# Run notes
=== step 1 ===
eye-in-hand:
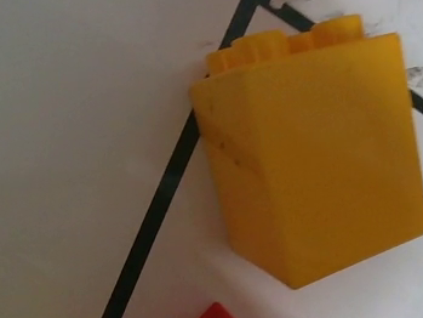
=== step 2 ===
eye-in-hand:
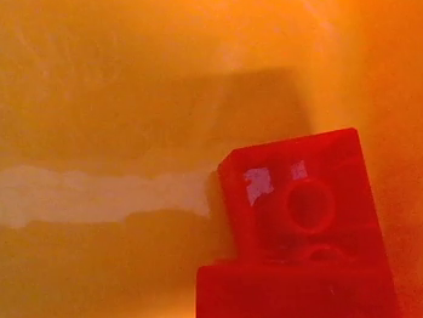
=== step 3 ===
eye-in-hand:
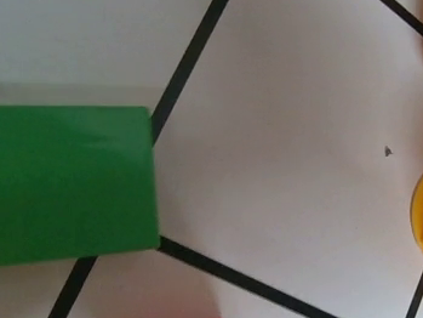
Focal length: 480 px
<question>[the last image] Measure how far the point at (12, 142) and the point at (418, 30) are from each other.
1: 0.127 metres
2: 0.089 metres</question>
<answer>1</answer>
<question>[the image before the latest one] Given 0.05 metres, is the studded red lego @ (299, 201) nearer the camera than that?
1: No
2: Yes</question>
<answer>1</answer>
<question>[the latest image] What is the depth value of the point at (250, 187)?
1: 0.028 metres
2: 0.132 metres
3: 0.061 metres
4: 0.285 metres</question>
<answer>2</answer>
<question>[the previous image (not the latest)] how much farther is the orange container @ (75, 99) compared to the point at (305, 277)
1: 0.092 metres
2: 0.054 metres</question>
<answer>2</answer>
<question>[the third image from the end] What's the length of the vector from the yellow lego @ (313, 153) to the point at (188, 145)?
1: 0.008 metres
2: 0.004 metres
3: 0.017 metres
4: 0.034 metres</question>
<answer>4</answer>
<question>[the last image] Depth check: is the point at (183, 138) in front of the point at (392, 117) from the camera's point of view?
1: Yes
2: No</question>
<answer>1</answer>
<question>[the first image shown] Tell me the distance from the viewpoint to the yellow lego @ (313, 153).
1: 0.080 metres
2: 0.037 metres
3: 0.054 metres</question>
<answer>1</answer>
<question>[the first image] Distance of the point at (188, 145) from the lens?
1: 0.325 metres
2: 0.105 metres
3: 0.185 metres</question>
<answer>2</answer>
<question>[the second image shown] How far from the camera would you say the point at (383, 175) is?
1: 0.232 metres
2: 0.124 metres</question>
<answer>2</answer>
